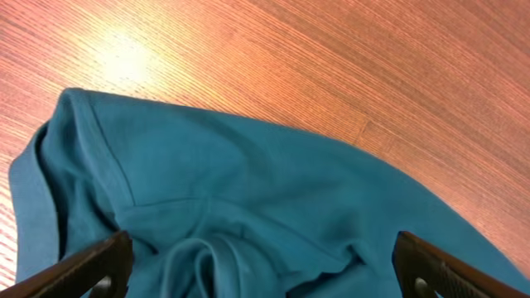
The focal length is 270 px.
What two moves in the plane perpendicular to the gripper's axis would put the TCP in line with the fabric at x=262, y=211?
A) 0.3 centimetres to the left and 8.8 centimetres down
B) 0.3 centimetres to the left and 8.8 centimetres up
A)
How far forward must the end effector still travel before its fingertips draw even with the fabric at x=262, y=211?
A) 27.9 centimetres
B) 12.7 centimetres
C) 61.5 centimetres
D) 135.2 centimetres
B)
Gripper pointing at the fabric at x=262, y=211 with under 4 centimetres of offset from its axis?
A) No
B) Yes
A)
